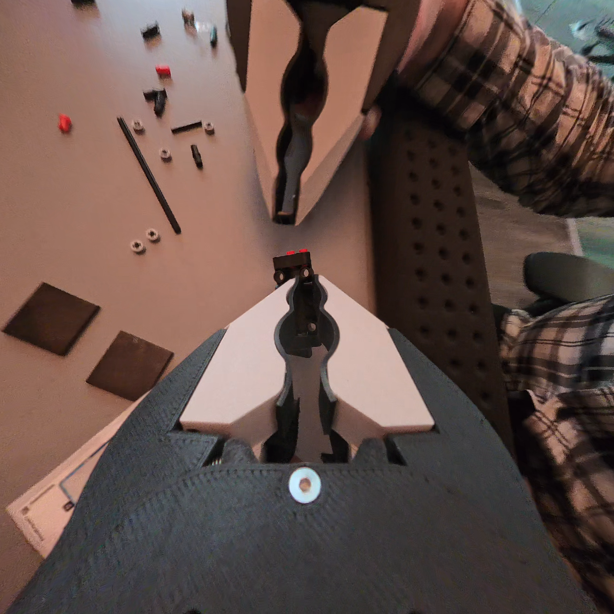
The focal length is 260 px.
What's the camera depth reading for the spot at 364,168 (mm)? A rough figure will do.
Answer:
231 millimeters.
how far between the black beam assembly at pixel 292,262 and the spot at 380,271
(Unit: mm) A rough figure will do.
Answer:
81 millimeters.
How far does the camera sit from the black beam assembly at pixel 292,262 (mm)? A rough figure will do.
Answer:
152 millimeters.
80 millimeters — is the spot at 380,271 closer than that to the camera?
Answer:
No.
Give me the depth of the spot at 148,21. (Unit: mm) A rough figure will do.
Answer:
212 millimeters.
